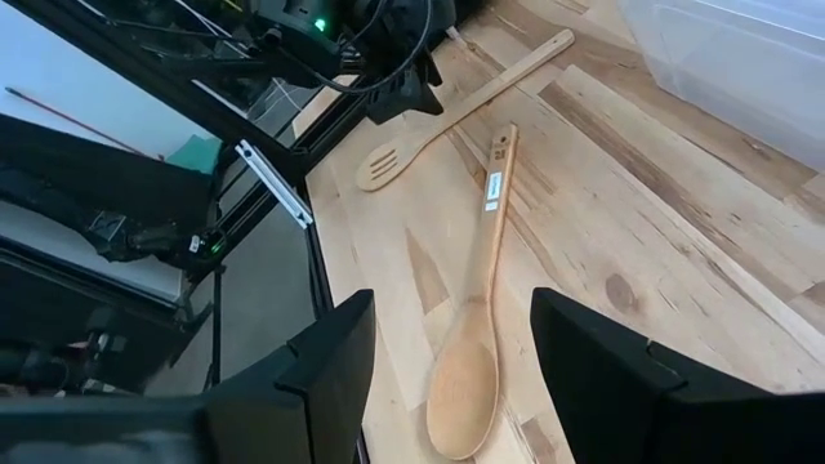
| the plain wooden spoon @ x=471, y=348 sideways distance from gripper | 3 centimeters to the right |
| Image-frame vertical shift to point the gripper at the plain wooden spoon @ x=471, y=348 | down |
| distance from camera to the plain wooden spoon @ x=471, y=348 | 34 centimeters |
